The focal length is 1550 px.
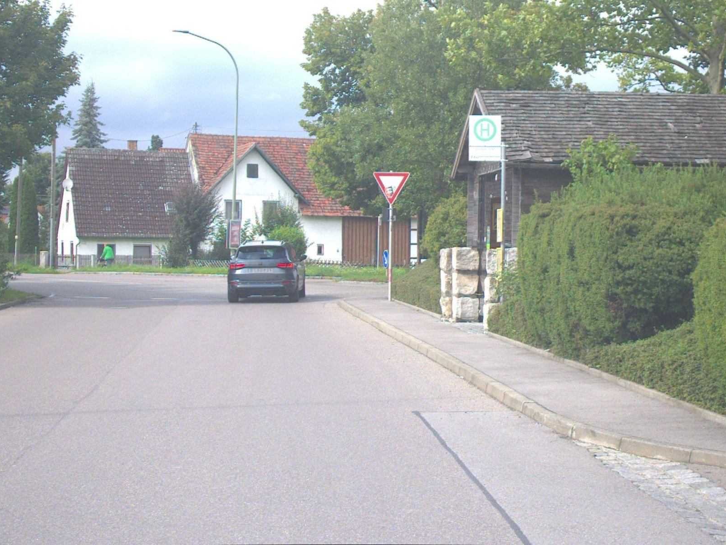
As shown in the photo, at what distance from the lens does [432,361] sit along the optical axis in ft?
65.9

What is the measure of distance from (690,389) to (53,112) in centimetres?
2783

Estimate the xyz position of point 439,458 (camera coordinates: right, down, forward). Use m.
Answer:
(0.55, 1.33, 11.16)

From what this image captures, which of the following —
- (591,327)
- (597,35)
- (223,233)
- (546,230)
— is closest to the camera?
(591,327)

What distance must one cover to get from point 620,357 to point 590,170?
7704mm

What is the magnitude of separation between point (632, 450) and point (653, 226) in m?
4.44

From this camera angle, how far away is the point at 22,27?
123 ft

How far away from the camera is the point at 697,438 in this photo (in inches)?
453

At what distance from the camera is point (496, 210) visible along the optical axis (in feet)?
90.1

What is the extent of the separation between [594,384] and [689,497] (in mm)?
6275

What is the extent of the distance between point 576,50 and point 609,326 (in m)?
17.1

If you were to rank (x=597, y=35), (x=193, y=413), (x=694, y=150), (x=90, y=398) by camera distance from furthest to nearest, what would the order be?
(x=597, y=35), (x=694, y=150), (x=90, y=398), (x=193, y=413)

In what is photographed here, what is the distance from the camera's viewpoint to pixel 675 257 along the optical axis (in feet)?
48.8

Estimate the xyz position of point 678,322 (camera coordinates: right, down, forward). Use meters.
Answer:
(3.24, 0.51, 16.05)

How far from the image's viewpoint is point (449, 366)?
1937cm

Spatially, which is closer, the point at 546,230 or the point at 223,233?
the point at 546,230

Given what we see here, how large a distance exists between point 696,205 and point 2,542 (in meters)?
9.31

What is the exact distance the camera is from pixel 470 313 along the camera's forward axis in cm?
2723

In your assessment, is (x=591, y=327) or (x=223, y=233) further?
(x=223, y=233)

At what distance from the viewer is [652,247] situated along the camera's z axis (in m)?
15.1

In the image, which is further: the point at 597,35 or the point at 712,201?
the point at 597,35

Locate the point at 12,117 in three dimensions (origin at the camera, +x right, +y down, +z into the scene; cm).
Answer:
(-837, -368, 3702)

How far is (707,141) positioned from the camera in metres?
24.0
